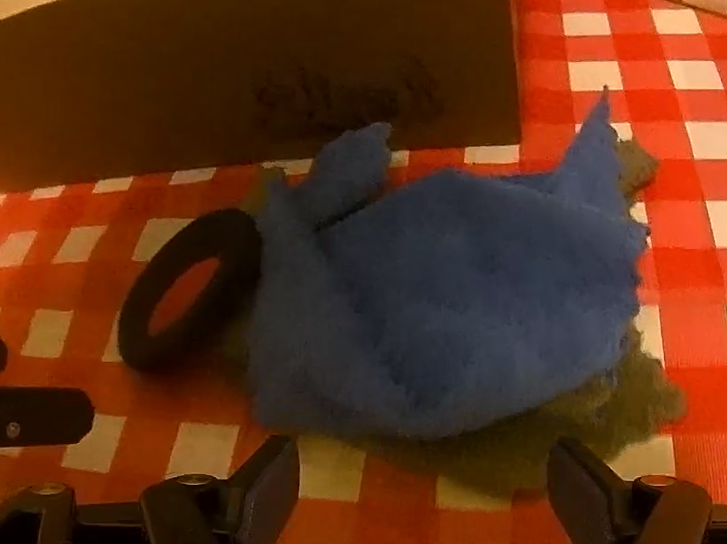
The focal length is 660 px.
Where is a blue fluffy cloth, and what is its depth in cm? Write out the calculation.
Position in the image: (442, 308)
Opposite edges: (257, 297), (640, 254)
Size in the image = sqrt((640 - 257)^2 + (297 - 254)^2) = 385 px
True size: about 13.9 cm
Distance = focal length * true size / size in the image = 660 * 13.9 / 385 = 23.8 cm
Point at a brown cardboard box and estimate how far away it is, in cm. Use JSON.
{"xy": [250, 1], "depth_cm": 25.4}
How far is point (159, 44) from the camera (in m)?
0.273
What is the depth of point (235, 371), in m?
0.261
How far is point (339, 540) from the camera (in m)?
0.212
